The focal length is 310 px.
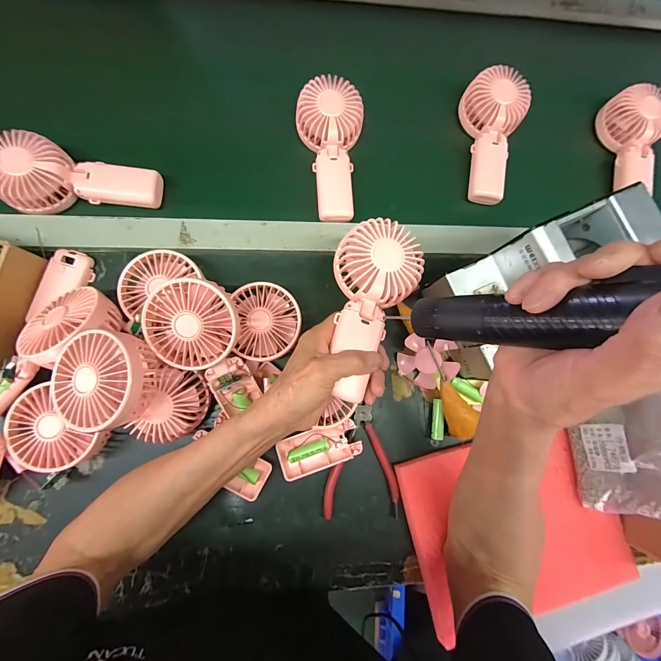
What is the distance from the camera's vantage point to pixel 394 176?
2.043 feet

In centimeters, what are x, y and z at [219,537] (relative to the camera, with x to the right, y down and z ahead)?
(-12.5, 23.2, 35.2)

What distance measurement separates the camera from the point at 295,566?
0.36 metres

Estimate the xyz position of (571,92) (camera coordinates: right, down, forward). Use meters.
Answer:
(0.405, -0.400, 0.527)

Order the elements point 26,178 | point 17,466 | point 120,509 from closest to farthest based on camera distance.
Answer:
point 120,509 → point 17,466 → point 26,178

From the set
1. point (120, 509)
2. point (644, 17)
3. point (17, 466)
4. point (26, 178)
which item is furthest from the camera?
point (644, 17)

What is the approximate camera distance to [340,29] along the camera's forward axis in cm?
49.5

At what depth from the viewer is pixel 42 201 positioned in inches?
14.42

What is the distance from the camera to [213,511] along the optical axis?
1.166 ft

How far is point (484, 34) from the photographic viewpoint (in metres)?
0.49

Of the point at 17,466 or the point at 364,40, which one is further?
the point at 364,40

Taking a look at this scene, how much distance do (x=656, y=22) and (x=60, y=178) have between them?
0.92 meters

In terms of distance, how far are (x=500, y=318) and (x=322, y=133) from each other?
1.085 ft

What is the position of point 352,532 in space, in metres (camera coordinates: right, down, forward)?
(0.025, 0.237, 0.368)

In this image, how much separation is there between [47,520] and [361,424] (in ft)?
1.18

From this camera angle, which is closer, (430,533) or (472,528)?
(472,528)

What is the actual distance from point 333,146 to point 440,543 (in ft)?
1.62

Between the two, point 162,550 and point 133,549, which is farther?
point 162,550

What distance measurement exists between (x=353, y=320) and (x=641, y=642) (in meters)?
0.89

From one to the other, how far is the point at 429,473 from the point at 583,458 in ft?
0.62

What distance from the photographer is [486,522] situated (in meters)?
0.28

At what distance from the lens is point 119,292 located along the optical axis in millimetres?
339

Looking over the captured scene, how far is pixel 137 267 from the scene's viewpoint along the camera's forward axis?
1.135ft
